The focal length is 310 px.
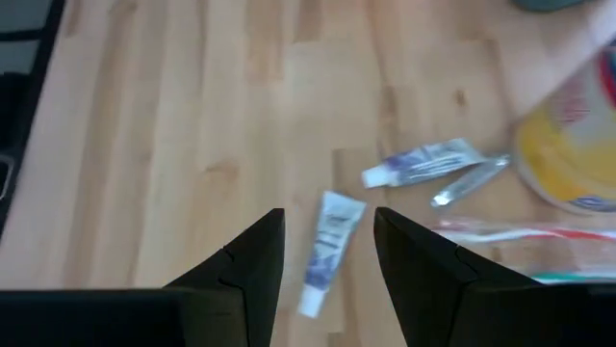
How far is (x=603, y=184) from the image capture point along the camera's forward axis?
0.20 meters

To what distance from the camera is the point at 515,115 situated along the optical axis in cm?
28.9

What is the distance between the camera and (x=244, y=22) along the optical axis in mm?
351

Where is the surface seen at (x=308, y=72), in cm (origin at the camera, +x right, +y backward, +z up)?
(0.2, -32.3, 10.4)

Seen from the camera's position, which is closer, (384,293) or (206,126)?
(384,293)

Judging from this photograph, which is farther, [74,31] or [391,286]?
[74,31]

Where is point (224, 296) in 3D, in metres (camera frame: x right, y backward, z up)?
(-0.013, -0.050, -0.020)

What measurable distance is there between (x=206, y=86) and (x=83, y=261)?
201mm

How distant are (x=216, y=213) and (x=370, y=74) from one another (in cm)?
20.2

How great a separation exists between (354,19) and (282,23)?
8.0cm

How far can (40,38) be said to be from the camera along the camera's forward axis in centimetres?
36.8

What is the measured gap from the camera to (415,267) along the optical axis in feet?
0.25

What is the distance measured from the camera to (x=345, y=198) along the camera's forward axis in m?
0.27

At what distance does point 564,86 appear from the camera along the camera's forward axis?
0.22 meters

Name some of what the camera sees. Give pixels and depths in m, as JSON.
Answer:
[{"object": "small white tube", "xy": [328, 248], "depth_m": 0.259}]

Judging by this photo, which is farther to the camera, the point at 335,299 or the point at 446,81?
the point at 446,81

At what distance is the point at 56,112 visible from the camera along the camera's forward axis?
0.33 m

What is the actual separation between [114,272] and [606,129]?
1.231 ft
